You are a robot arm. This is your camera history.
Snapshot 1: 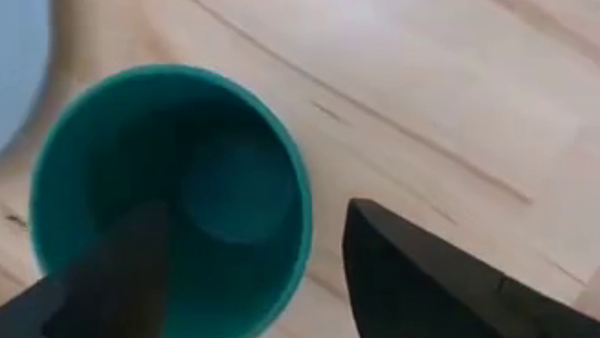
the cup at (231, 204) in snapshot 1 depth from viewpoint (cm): 25.3
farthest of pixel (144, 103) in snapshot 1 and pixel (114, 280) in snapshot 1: pixel (144, 103) in snapshot 1
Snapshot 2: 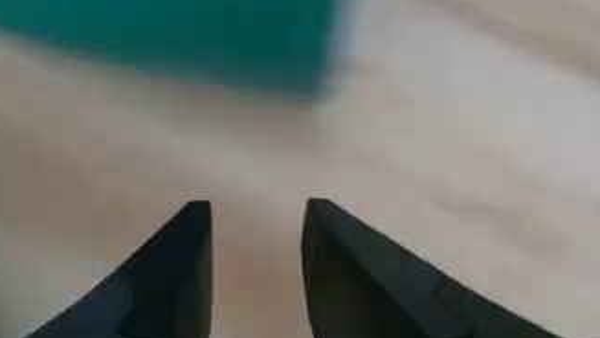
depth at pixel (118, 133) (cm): 16.9
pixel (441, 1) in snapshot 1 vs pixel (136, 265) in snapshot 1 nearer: pixel (136, 265) in snapshot 1
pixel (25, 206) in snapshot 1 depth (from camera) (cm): 26.6
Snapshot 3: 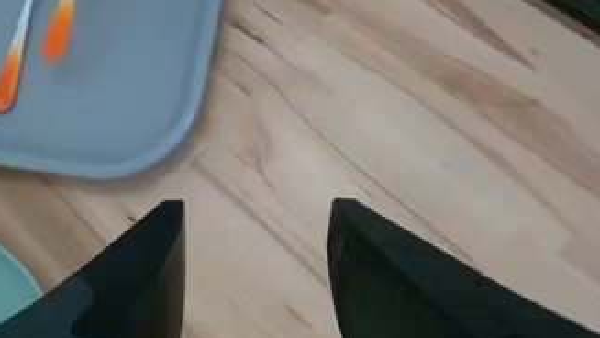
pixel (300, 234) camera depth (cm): 39.2
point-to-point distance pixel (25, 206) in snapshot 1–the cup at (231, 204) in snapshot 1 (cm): 10.1
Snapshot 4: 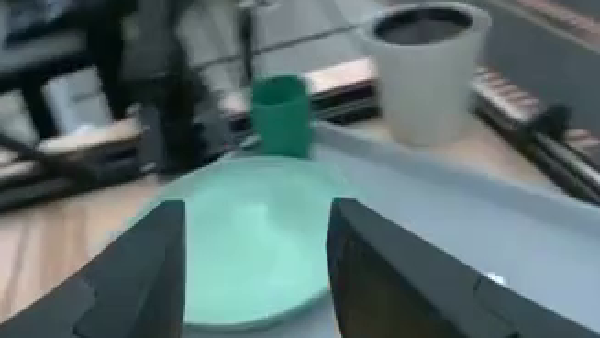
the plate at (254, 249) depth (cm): 64.5
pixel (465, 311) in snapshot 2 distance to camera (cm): 7.0
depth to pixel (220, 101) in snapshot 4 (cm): 90.2
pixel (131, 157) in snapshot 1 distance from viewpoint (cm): 20.7
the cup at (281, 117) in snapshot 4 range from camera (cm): 70.8
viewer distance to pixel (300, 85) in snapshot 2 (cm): 16.7
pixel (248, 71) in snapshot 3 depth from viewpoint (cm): 42.4
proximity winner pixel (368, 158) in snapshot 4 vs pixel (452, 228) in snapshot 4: pixel (452, 228) in snapshot 4
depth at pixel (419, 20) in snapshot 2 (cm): 16.6
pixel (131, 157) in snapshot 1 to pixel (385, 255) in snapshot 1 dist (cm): 13.9
